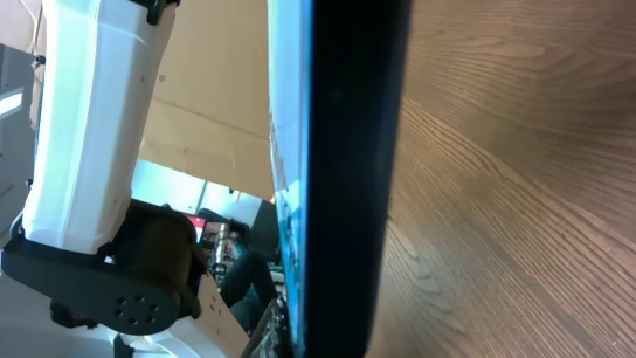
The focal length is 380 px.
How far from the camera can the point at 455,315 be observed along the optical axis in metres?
0.41

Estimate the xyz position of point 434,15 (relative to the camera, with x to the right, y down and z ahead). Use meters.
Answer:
(0.206, -0.289, 0.675)

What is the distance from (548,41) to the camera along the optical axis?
403 mm

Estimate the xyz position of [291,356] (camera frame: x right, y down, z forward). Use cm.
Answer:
(-0.5, 3.1, 6.6)

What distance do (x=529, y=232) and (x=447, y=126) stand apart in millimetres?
217

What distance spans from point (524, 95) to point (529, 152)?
0.07 m

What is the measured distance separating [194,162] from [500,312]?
2.503ft

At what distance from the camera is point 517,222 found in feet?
1.22

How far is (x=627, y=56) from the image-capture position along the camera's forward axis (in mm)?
316

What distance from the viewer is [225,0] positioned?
0.81m

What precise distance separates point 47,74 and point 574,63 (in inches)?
16.95

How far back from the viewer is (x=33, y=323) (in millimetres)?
4308

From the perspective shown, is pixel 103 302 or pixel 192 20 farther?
pixel 192 20

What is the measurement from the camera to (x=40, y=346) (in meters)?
4.33

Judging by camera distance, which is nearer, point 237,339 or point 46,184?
point 46,184

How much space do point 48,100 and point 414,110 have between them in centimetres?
53.2

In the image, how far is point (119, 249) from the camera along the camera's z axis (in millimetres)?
288

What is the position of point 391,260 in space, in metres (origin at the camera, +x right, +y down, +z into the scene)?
(0.109, 0.121, 0.568)

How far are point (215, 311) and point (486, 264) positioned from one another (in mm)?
272

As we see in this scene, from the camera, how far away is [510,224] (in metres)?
0.38

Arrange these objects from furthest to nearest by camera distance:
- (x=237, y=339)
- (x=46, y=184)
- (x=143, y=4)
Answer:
(x=237, y=339), (x=46, y=184), (x=143, y=4)

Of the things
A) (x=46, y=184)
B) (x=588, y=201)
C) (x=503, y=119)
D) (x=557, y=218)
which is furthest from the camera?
(x=503, y=119)

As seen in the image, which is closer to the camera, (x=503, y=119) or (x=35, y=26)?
(x=503, y=119)
